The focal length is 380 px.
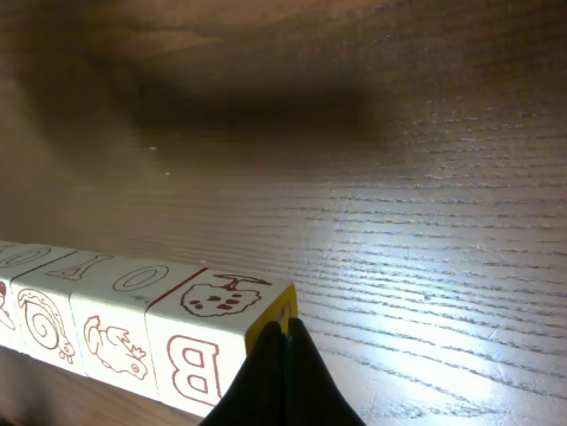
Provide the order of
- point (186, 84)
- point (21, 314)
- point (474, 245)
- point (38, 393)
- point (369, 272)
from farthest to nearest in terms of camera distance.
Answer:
point (38, 393)
point (186, 84)
point (369, 272)
point (474, 245)
point (21, 314)

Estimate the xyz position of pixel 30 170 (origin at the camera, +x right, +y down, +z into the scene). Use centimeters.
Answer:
(-19.8, -3.3, 29.2)

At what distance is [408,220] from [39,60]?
25.9 cm

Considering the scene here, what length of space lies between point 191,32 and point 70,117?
0.12 m

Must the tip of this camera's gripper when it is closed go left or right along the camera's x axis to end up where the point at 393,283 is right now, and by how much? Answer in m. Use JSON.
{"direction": "right", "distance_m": 0.054}

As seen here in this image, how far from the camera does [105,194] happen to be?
25.7 centimetres

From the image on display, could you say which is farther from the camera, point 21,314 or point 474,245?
point 474,245

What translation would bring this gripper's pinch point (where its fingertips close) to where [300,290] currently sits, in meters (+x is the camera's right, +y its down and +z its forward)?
(0.012, 0.007, 0.110)

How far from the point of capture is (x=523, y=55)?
0.14 m

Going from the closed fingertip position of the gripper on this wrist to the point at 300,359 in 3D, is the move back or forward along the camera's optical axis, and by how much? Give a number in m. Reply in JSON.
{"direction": "back", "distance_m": 0.023}

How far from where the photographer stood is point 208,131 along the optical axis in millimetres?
205

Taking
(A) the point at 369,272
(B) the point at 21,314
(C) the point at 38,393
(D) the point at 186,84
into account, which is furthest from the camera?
(C) the point at 38,393

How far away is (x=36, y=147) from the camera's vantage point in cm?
28.0

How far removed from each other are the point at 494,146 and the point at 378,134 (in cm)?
4.4

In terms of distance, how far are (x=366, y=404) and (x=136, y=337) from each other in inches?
5.73

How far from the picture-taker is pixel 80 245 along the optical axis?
285 mm

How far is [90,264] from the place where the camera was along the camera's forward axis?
0.452ft

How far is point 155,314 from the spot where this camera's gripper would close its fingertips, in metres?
0.03

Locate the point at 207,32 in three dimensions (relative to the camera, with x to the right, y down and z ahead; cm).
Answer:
(-3.8, -9.1, 19.0)

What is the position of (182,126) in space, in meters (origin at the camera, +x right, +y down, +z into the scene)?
(-0.056, -0.048, 0.212)

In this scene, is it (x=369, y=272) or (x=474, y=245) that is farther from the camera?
(x=369, y=272)

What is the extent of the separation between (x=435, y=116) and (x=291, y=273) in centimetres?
10.4

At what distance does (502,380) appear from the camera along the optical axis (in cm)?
16.8

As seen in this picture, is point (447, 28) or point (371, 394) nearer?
point (447, 28)

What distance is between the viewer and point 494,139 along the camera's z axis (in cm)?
14.6

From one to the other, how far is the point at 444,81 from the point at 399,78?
17 mm

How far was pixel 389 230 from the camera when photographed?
6.86 inches
